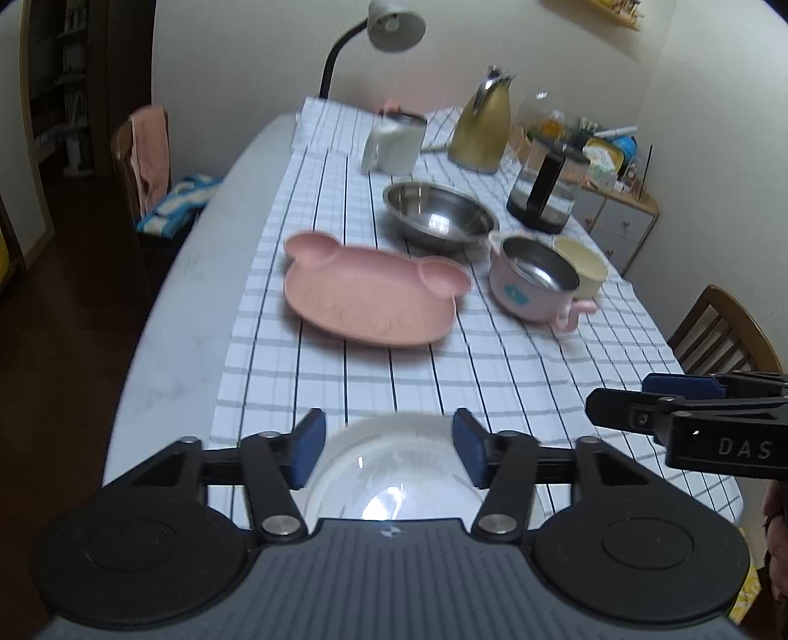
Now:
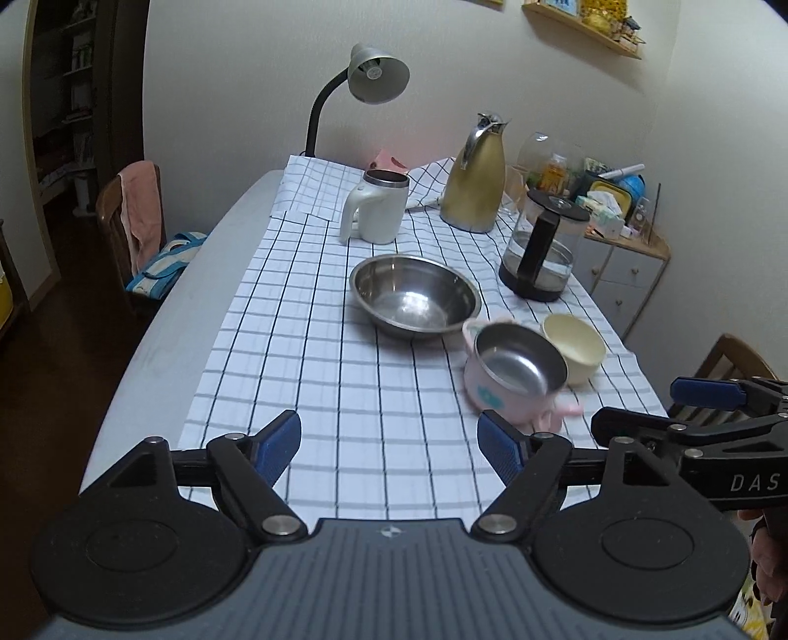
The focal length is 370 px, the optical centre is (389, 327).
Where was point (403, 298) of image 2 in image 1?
[428, 219]
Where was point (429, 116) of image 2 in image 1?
[436, 70]
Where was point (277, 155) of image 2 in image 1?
[288, 102]
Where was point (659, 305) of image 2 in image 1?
[649, 258]
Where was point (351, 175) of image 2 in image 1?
[364, 118]
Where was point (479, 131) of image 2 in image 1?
[489, 82]
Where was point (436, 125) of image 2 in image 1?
[442, 78]
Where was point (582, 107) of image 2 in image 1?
[580, 70]
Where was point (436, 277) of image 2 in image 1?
[456, 203]
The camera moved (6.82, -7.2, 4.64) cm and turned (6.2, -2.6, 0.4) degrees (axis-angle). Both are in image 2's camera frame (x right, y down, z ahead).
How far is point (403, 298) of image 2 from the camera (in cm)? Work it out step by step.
Same point in image 1: (428, 219)
Lens distortion: small
With the camera's turn undone = (428, 219) rotated by (-6.2, 2.6, -0.4) degrees = (443, 260)
Disparity in x = 443 - 403 = 40 px
Pixels from centre = 443 - 389 = 54 px
Depth = (focal length × move right - pixels from centre × move ahead) / disparity = (370 × 6.82 - 54 × 4.64) / 40 = (2523.4 - 250.56) / 40 = 2272.84 / 40 = 56.8 cm
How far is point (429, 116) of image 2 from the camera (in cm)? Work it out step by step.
Same point in image 1: (436, 70)
Lens distortion: too large to triangulate
Depth by eye ≈ 102.7 cm
